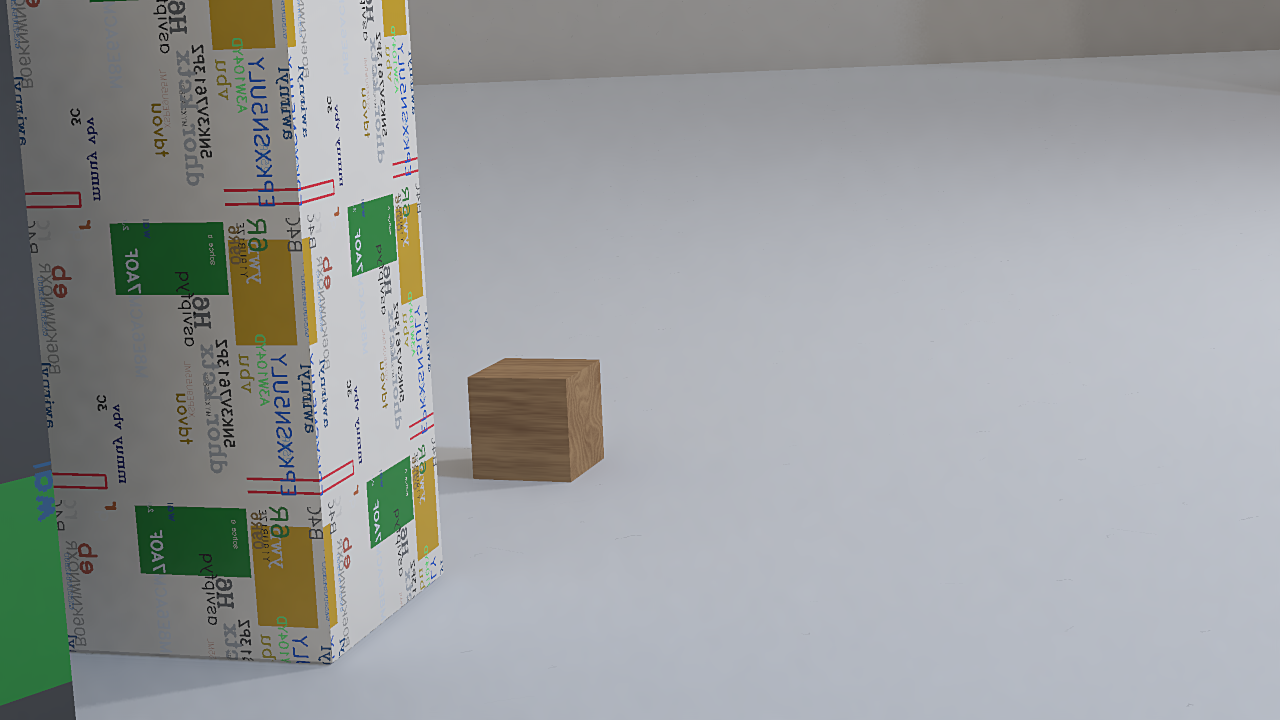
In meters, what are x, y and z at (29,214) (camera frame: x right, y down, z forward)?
(-0.130, -0.031, 0.445)

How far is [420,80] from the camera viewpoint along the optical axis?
115.95 inches

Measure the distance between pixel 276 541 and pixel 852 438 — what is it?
242 millimetres

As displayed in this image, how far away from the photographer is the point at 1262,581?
1.567ft

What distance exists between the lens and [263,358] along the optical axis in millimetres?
437

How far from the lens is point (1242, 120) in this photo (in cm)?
174.2

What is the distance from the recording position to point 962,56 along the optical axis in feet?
9.538

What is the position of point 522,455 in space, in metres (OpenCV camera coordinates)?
(-0.034, 0.028, 0.602)

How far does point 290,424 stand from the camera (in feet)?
1.438

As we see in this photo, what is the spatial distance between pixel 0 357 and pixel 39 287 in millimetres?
66

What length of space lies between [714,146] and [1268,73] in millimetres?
932

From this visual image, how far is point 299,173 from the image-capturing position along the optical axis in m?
0.428

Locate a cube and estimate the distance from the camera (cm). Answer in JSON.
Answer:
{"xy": [536, 419], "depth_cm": 59.9}

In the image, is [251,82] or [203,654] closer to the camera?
[251,82]

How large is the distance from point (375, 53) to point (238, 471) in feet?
0.323

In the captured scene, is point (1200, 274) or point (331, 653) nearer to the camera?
point (331, 653)

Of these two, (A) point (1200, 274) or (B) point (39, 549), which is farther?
(A) point (1200, 274)

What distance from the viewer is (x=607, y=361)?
2.571 feet
